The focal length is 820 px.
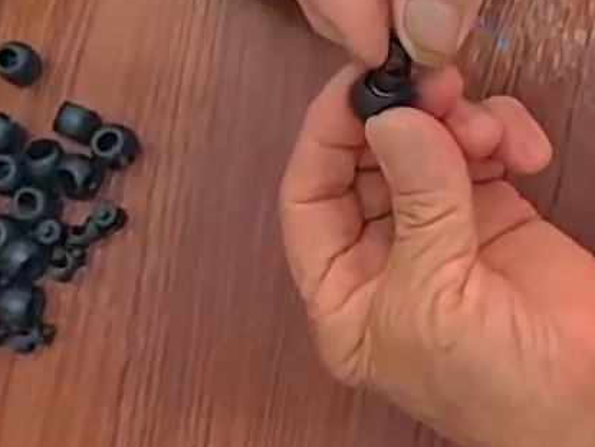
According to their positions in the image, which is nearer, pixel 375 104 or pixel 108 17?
pixel 375 104

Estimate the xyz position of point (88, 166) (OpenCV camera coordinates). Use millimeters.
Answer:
(-72, -21, 309)

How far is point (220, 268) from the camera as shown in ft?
1.018

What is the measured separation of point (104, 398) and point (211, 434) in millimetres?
41

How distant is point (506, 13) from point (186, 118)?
127 millimetres

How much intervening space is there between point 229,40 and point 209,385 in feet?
0.416

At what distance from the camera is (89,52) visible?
0.332 m

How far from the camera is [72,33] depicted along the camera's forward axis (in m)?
0.335

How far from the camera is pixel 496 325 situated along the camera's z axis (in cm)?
20.1

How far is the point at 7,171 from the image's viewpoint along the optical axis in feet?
1.041

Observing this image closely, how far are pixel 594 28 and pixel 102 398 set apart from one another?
0.219 m

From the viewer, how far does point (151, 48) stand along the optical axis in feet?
1.074

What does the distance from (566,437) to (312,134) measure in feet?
0.331

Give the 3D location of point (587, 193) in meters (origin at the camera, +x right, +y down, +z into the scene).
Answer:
(0.104, -0.010, 0.285)

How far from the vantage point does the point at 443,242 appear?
206 millimetres

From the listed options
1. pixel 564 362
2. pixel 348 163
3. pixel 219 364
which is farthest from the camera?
pixel 219 364

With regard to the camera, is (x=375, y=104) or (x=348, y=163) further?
(x=348, y=163)

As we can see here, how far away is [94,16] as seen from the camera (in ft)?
1.097

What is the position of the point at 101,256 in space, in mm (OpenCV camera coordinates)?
(-69, 11, 317)

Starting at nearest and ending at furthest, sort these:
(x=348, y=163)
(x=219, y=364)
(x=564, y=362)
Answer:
(x=564, y=362)
(x=348, y=163)
(x=219, y=364)

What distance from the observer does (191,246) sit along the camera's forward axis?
313 millimetres

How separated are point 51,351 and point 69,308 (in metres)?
0.016
